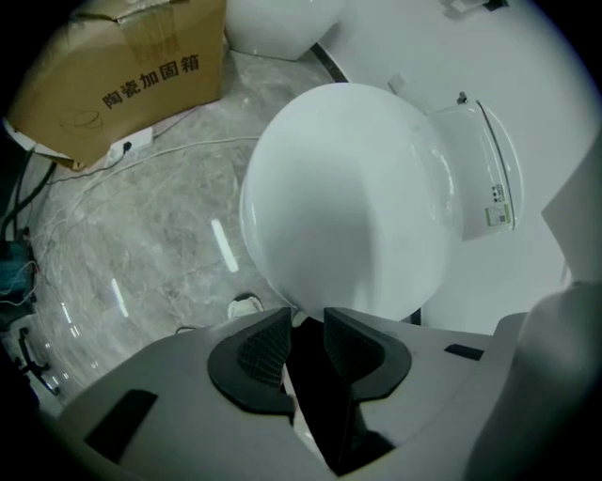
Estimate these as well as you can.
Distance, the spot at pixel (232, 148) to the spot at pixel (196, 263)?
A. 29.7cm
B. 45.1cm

B

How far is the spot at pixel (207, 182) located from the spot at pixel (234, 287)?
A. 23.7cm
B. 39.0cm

B

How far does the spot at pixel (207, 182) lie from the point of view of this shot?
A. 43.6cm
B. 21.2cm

A

